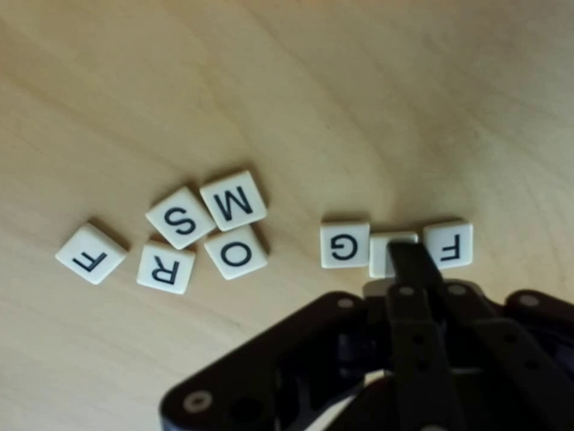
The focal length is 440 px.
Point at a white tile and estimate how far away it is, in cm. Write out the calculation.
Location: (91, 255)
Edges: (70, 239), (112, 270)
Span in the image = √((112 − 70)² + (270 − 239)²) = 52 px
True span ≈ 1.8 cm
Distance = focal length × true span ÷ span in the image = 440 × 1.8 ÷ 52 = 15.2 cm
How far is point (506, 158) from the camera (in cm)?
15.8
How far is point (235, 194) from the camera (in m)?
0.153
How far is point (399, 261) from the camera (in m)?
0.151
